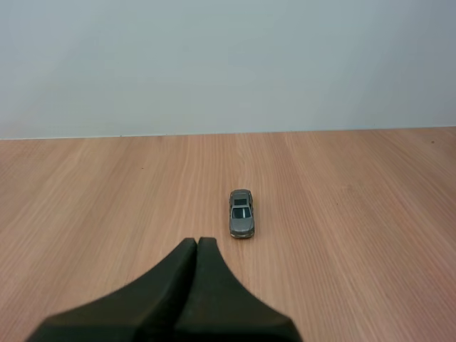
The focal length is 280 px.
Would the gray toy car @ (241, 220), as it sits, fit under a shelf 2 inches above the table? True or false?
true

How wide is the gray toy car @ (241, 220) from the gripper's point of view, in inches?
1.0

